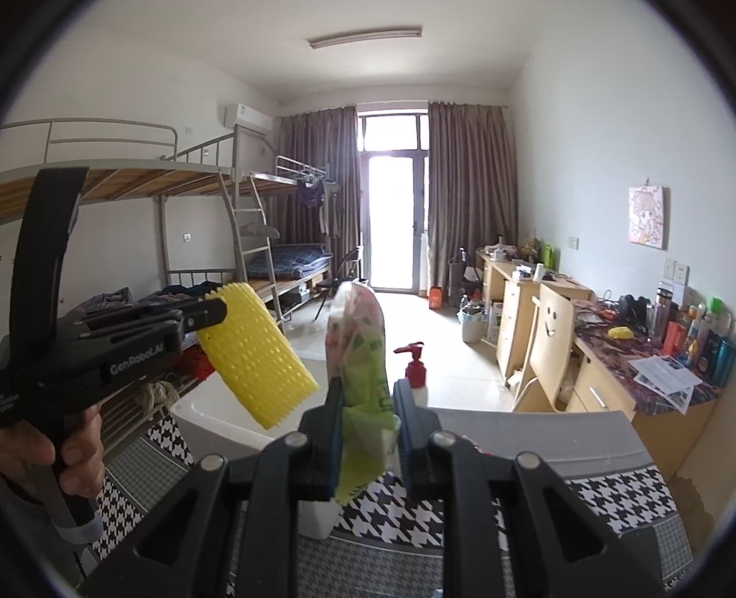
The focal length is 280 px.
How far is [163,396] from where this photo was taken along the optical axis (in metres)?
1.33

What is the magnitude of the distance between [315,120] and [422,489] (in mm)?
4373

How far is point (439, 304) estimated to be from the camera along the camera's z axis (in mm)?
3351

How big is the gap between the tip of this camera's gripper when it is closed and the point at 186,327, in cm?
11.6

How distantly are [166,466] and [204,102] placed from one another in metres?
3.48

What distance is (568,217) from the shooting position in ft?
5.68

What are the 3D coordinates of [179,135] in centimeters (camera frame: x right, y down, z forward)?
(-192.1, -180.3, 193.9)

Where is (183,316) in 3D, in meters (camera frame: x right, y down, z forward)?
(-0.112, 0.002, 0.144)

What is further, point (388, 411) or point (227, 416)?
point (227, 416)

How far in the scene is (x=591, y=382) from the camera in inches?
26.34

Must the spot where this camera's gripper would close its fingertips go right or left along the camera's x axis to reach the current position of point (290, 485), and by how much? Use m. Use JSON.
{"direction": "left", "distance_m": 0.021}

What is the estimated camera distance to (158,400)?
4.249 ft

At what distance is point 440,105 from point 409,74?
0.60 metres

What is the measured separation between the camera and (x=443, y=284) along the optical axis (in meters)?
3.56

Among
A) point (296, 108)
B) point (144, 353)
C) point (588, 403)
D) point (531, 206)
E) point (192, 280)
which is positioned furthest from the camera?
point (296, 108)

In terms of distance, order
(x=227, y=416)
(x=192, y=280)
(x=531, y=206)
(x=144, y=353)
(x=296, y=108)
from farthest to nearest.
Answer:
(x=296, y=108)
(x=531, y=206)
(x=192, y=280)
(x=227, y=416)
(x=144, y=353)

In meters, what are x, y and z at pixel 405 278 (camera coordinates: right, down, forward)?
(0.524, -0.492, 3.944)

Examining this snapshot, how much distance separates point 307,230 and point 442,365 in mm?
2746

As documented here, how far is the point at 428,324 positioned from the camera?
2907mm

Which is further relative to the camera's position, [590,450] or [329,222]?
[329,222]

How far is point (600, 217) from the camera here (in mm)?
1254

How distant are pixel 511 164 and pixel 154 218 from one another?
4.08 metres

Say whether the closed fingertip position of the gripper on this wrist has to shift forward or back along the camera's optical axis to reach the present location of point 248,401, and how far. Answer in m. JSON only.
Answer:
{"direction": "forward", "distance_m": 0.057}

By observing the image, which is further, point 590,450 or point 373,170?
point 373,170

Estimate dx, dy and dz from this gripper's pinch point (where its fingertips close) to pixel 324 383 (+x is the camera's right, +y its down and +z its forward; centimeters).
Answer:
(-5.7, 5.3, 21.8)

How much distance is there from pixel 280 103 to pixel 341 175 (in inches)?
68.25

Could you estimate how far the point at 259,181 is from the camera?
2.14 metres
